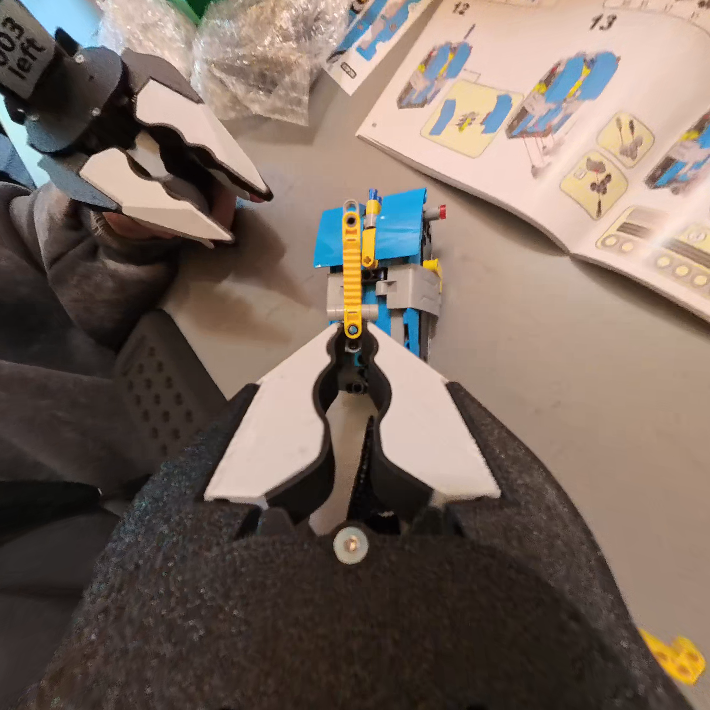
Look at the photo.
[request] So how far away from us is the point at (x=133, y=339) in this picture? Roughly is fine.
[reply] The point at (x=133, y=339) sits about 31 centimeters away.
[request] Which is nearer in depth, the point at (x=178, y=428) or the point at (x=606, y=229)?
[reply] That's the point at (x=606, y=229).
[request] Who's farther from the camera here, the point at (x=213, y=222) or the point at (x=240, y=483)?
[reply] My answer is the point at (x=213, y=222).
[request] I'd like the distance from the camera to the point at (x=78, y=455). Roughly is fine.
[reply] 25 centimeters, roughly.
[request] I'm wondering how far the point at (x=606, y=229) is from the point at (x=240, y=483). Roughly is fine.
[reply] Around 21 centimeters, point to point.
